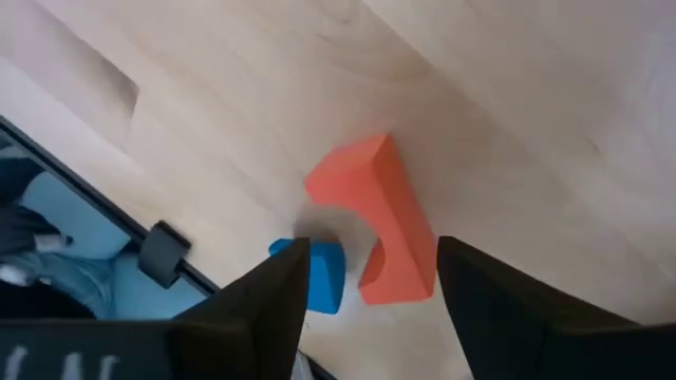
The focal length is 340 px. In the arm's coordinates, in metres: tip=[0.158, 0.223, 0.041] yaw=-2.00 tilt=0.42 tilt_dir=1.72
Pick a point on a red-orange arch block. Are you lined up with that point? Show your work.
Red-orange arch block: at (381, 211)
Where the gripper would land: (386, 218)
Gap right in the picture ≈ -0.001 m
Gap up in the picture ≈ 0.003 m
Picture right, in the arm's axes = (cos(yaw), sin(yaw)) = (cos(-2.00), sin(-2.00)) = (-0.416, -0.909)
Picture up, in the arm's axes = (-sin(yaw), cos(yaw)) = (0.909, -0.416)
Move = gap right · picture right + gap up · picture up = -0.001 · (-0.416, -0.909) + 0.003 · (0.909, -0.416) = (0.003, 0.000) m
Goal = tip + move = (0.158, 0.223) + (0.003, 0.000) = (0.161, 0.223) m
Distance to move = √(0.003² + 0.000²) = 0.003 m
Lined up (within 0.02 m)? 0.003 < 0.02, so yes
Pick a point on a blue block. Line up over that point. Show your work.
Blue block: at (322, 277)
Where the gripper would land: (386, 218)
Gap right in the picture ≈ -0.028 m
Gap up in the picture ≈ -0.046 m
Picture right, in the arm's axes = (cos(yaw), sin(yaw)) = (cos(-2.00), sin(-2.00)) = (-0.416, -0.909)
Picture up, in the arm's axes = (-sin(yaw), cos(yaw)) = (0.909, -0.416)
Move = gap right · picture right + gap up · picture up = -0.028 · (-0.416, -0.909) + (-0.046) · (0.909, -0.416) = (-0.030, 0.045) m
Goal = tip + move = (0.158, 0.223) + (-0.030, 0.045) = (0.128, 0.268) m
Distance to move = √((-0.030)² + 0.045²) = 0.054 m
Lined up before moving (within 0.02 m)? 0.054 ≥ 0.02, so no
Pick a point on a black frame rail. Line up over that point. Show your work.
Black frame rail: at (160, 248)
Where the gripper would land: (386, 218)
Gap right in the picture ≈ -0.144 m
Gap up in the picture ≈ -0.074 m
Picture right, in the arm's axes = (cos(yaw), sin(yaw)) = (cos(-2.00), sin(-2.00)) = (-0.416, -0.909)
Picture up, in the arm's axes = (-sin(yaw), cos(yaw)) = (0.909, -0.416)
Move = gap right · picture right + gap up · picture up = -0.144 · (-0.416, -0.909) + (-0.074) · (0.909, -0.416) = (-0.007, 0.162) m
Goal = tip + move = (0.158, 0.223) + (-0.007, 0.162) = (0.151, 0.385) m
Distance to move = √((-0.007)² + 0.162²) = 0.162 m
Lined up before moving (within 0.02 m)? 0.162 ≥ 0.02, so no
